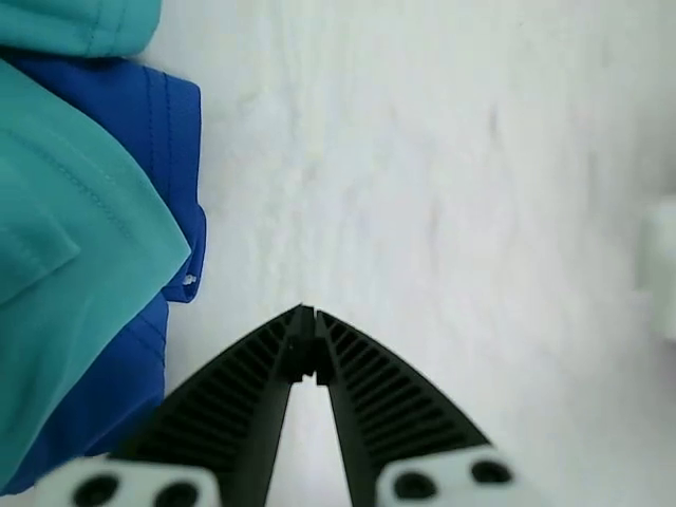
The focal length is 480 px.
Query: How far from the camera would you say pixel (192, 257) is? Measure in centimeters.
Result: around 19.8 centimeters
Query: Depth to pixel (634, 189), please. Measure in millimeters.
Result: around 186 millimeters
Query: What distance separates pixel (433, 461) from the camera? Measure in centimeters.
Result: around 7.7 centimeters
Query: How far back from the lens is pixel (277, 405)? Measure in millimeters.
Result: around 107 millimeters
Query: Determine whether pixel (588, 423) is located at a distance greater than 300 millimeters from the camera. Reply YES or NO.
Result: NO
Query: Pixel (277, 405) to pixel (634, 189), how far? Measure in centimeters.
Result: around 16.2 centimeters
